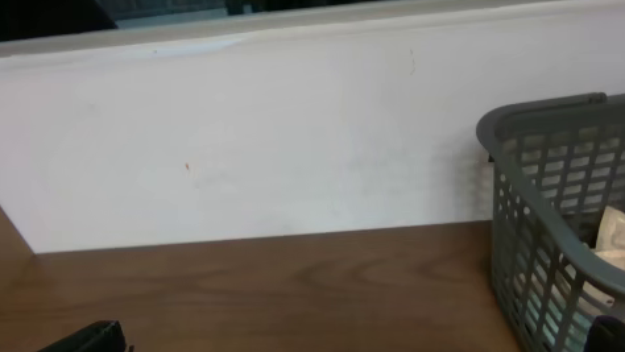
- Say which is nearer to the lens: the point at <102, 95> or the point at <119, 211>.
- The point at <102, 95>.
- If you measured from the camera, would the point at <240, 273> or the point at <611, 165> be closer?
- The point at <611, 165>.
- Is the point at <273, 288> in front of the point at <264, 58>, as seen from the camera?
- No.
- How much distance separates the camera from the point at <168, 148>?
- 68.0 cm.
